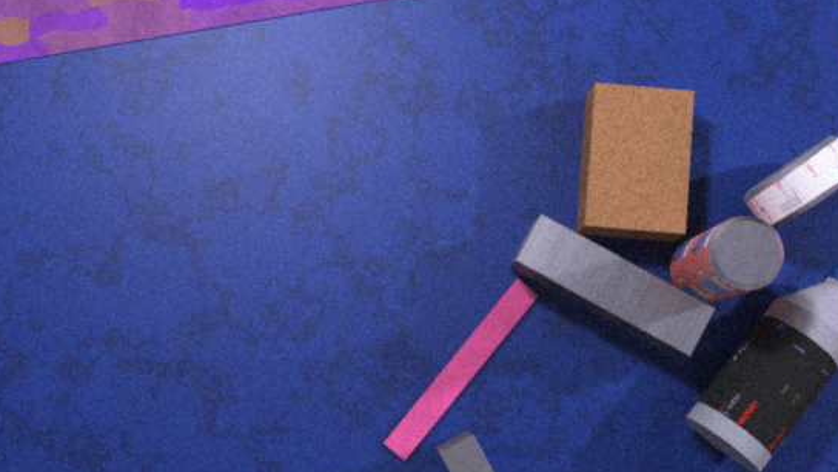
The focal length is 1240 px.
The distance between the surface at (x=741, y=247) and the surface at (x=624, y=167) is 5.1in.
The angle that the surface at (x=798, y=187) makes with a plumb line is 66°.
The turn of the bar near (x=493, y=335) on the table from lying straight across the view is 51°.
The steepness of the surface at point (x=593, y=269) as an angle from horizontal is 0°.
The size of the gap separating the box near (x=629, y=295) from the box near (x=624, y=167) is 0.3in.
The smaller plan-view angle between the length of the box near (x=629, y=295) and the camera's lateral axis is 29°.
